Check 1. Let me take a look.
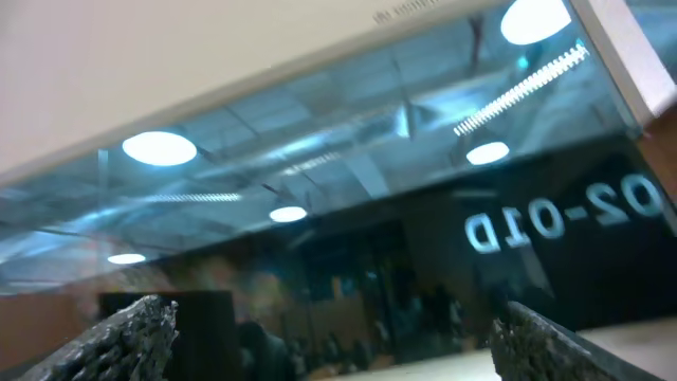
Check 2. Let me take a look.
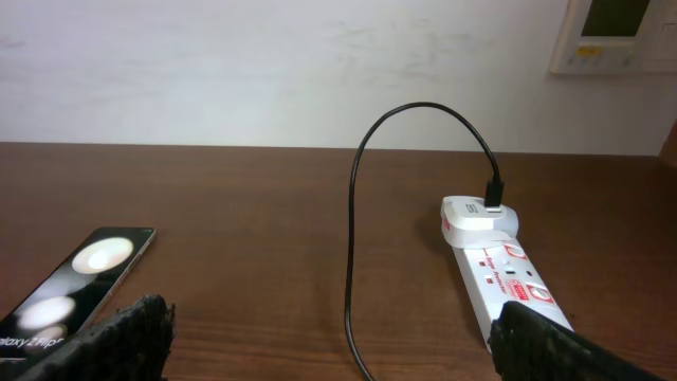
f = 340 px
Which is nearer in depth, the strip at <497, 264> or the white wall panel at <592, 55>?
the strip

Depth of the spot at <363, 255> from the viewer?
37.6 centimeters

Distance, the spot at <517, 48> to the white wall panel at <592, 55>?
11.0 centimeters

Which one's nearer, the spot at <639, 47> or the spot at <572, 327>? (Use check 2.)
the spot at <572, 327>

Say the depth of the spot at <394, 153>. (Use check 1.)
180.9 centimeters

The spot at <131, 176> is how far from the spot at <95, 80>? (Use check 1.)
48.5 centimeters

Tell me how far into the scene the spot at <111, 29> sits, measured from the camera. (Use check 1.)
102.0 centimeters

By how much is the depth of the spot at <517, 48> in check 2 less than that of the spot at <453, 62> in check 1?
71.4 centimeters

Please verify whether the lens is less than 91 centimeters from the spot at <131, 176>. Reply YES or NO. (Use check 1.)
NO

